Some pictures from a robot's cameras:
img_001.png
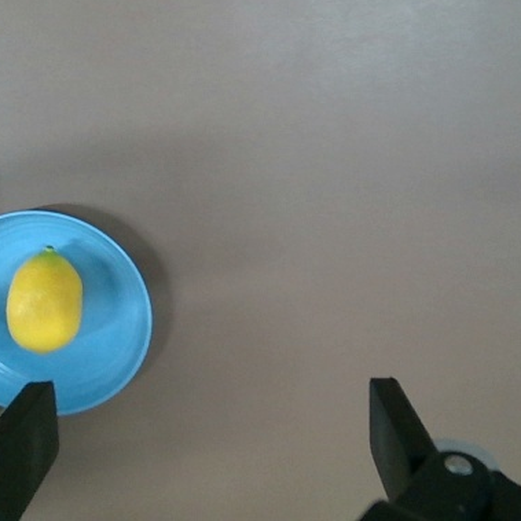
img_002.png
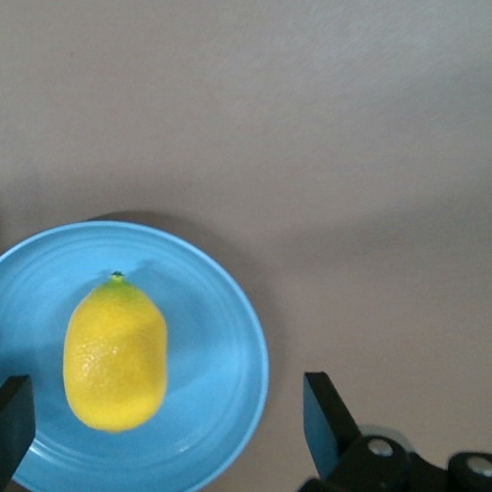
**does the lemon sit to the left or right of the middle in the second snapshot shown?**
left

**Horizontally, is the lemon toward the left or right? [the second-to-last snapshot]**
left

